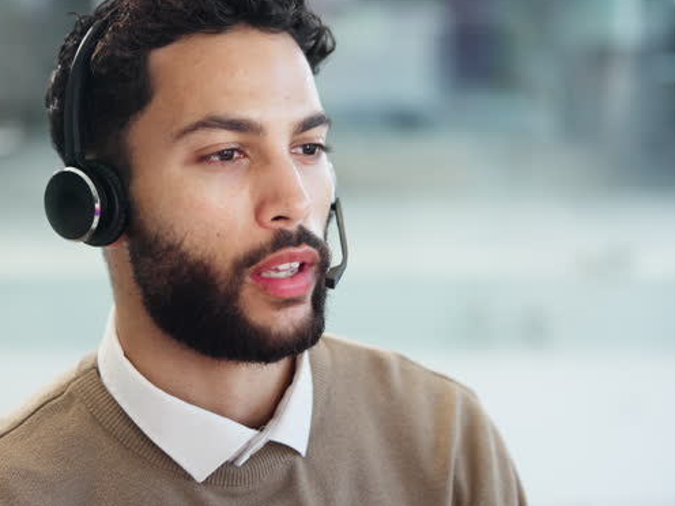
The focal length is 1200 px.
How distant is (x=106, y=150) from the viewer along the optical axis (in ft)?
3.65

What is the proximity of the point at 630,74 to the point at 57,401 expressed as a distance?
2.76 meters

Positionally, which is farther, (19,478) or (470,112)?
(470,112)

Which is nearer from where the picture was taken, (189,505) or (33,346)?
(189,505)

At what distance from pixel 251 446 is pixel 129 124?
32 cm

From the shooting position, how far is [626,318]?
3560mm

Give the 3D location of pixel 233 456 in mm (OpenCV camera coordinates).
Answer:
(-94, 184, 1076)

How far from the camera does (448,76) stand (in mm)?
3443

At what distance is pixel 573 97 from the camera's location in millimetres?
3533

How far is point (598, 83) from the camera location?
3.54m

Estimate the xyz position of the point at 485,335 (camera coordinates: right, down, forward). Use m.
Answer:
(0.43, 0.24, 3.51)

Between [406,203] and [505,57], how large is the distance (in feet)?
1.66

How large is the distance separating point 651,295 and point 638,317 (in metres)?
0.08

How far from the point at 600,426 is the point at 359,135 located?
1049 mm

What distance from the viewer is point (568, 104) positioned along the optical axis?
353cm

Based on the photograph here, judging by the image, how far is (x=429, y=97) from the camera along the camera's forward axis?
3.44 m

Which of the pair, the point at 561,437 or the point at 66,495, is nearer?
the point at 66,495

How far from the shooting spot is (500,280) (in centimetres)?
352

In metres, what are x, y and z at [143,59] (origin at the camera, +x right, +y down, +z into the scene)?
(-0.18, -0.18, 1.08)

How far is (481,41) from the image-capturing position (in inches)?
135

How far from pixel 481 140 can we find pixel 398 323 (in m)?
0.58
